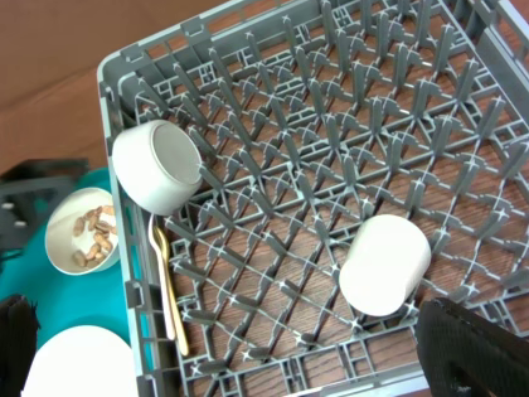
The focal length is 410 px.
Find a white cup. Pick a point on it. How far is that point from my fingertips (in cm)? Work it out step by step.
Where the fingertips would meet: at (224, 318), depth ≈ 9.5 cm
White cup: at (387, 262), depth ≈ 35.1 cm
Forward = object depth − fingertip depth = 35.1 − 9.5 = 25.6 cm
Right of the fingertips ≈ 13.9 cm
Down from the fingertips ≈ 4.7 cm
Distance = √(forward² + right² + down²) = √(25.6² + 13.9² + 4.7²) = 29.5 cm
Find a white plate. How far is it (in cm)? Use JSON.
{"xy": [82, 366], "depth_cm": 51.7}
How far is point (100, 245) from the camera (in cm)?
57.7
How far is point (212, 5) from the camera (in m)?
0.688
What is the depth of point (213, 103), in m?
0.593
